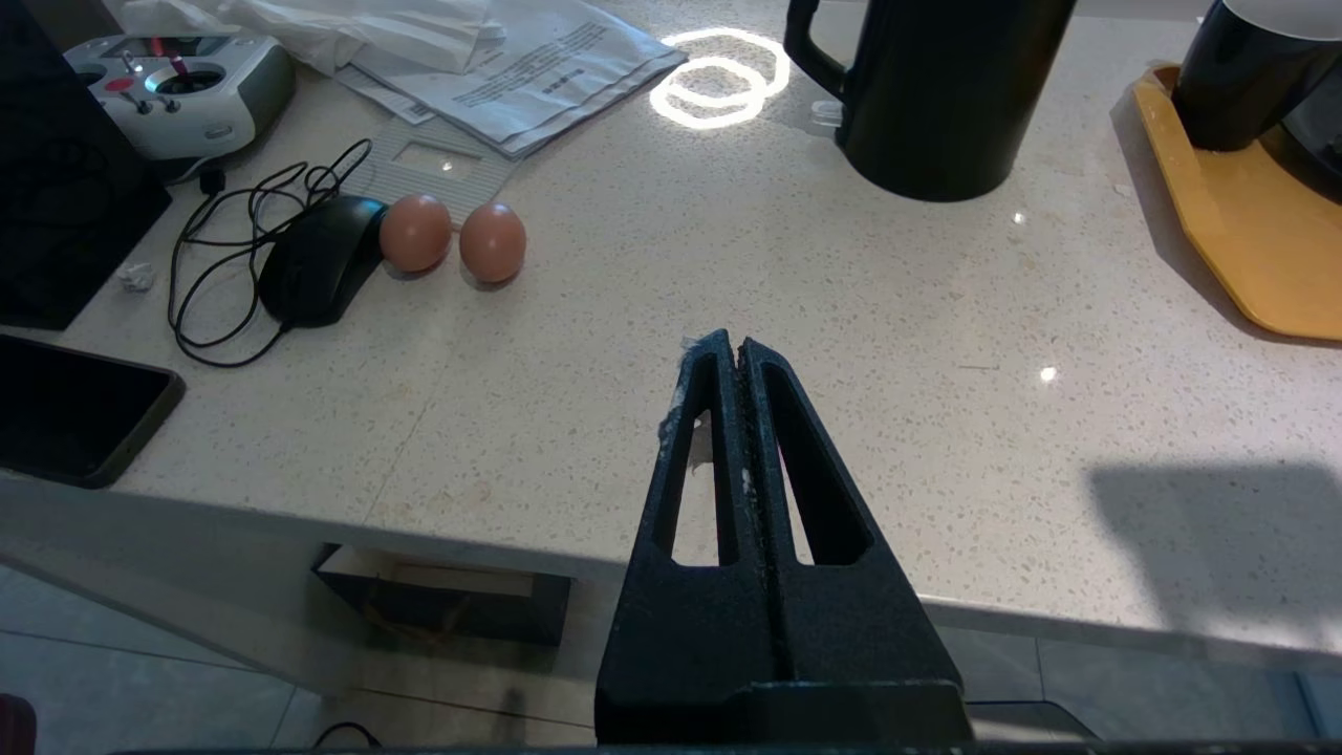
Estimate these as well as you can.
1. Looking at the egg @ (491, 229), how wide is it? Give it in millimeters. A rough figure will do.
about 43 millimeters
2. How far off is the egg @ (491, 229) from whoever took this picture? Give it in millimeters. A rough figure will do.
about 450 millimeters
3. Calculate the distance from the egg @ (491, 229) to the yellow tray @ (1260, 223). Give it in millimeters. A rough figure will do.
about 551 millimeters
